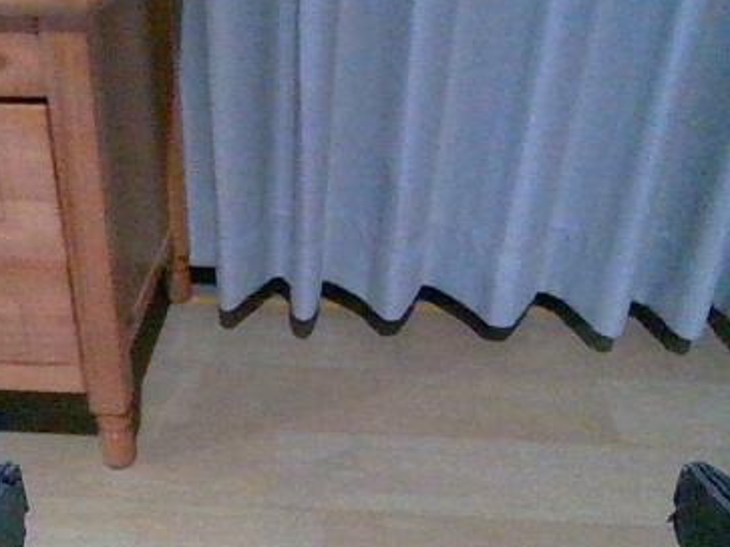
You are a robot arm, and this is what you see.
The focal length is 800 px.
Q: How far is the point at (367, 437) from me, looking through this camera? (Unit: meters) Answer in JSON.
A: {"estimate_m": 0.933}
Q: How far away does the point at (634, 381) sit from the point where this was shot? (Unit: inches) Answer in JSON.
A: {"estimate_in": 42.1}
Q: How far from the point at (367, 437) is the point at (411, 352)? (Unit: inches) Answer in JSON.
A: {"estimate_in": 7.4}
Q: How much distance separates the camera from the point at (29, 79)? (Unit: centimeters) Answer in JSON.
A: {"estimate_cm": 62.4}
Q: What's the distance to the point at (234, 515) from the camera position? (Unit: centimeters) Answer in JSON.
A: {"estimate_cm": 80.6}
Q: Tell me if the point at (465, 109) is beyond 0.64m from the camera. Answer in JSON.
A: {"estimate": true}
